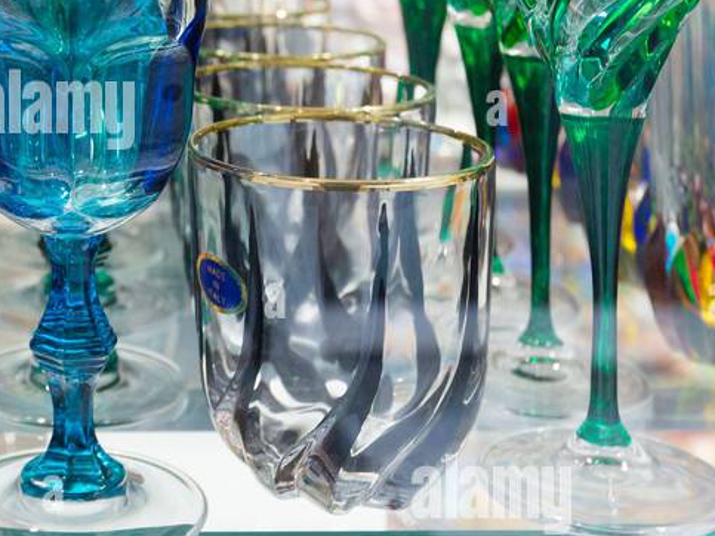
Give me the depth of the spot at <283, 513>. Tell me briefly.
It's about 677 millimeters away.
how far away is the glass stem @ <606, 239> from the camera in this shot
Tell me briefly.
Estimated at 695 millimeters.
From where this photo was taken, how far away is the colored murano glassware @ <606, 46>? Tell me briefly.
It's about 663 millimeters away.
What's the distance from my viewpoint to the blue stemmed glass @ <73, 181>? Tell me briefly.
Around 640 millimeters.
